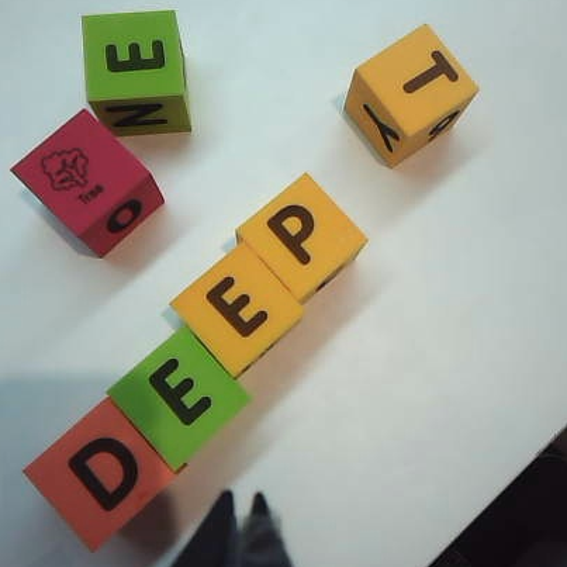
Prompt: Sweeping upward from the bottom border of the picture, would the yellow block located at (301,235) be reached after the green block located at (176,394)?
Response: yes

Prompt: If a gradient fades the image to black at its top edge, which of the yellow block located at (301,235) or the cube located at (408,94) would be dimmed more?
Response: the cube

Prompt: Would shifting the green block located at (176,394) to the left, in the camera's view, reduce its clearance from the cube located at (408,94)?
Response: no

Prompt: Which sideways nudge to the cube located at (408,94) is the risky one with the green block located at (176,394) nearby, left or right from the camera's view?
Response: left

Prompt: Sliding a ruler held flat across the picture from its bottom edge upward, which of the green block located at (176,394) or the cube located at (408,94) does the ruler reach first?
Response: the green block

